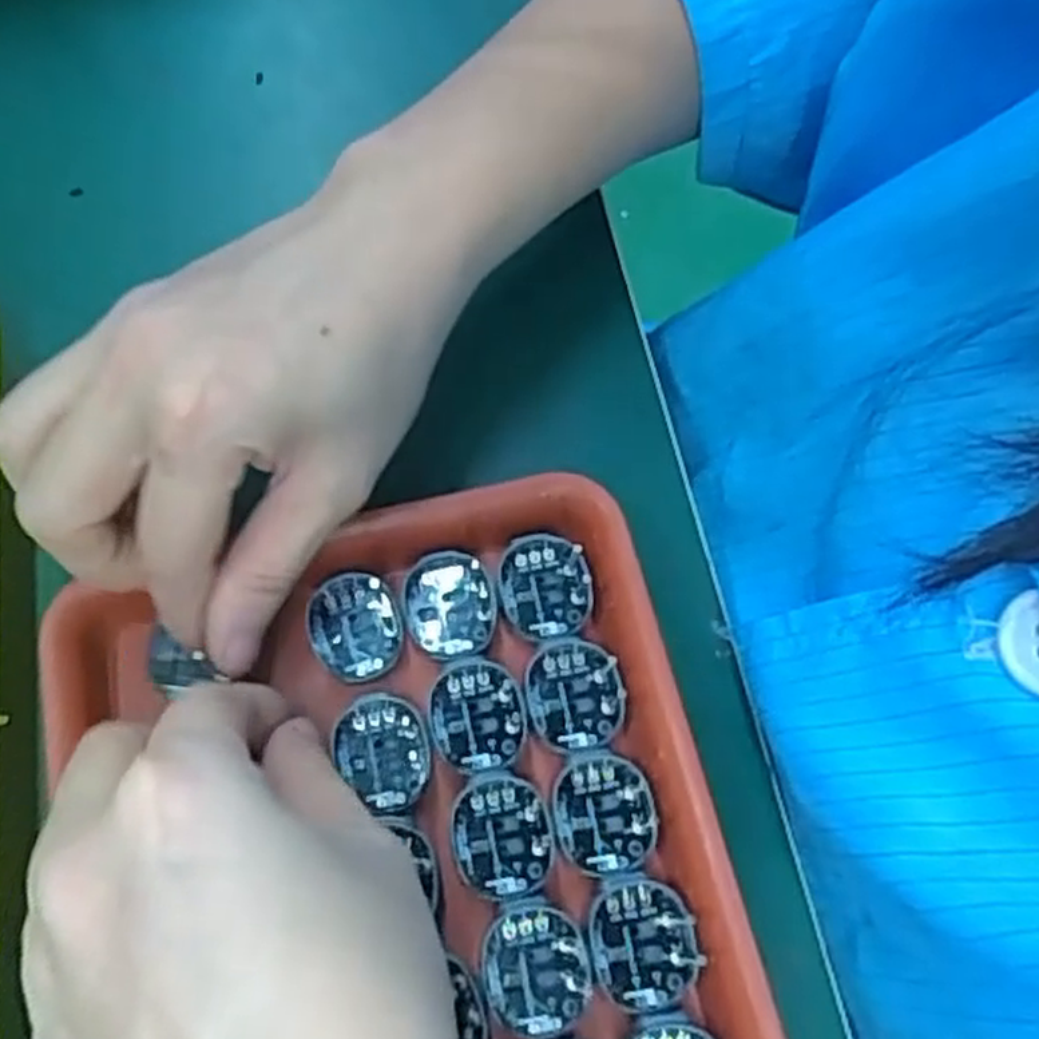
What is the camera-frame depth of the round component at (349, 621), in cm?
27.6
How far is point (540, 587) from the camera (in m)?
0.28
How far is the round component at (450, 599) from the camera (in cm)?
27.7
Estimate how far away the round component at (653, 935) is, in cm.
24.2
